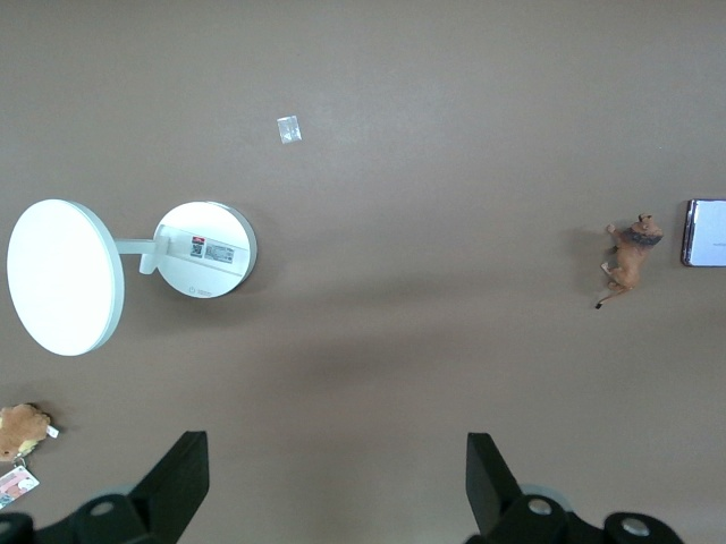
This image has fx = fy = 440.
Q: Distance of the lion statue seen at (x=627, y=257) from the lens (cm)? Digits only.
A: 55.0
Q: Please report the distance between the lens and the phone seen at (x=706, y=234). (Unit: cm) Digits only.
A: 56.9
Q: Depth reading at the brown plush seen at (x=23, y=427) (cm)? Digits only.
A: 56.1
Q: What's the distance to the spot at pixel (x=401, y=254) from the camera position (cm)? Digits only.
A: 56.8
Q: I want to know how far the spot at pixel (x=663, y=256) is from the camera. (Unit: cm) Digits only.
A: 58.0
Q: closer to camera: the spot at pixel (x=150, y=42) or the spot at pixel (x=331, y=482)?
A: spot at pixel (x=150, y=42)
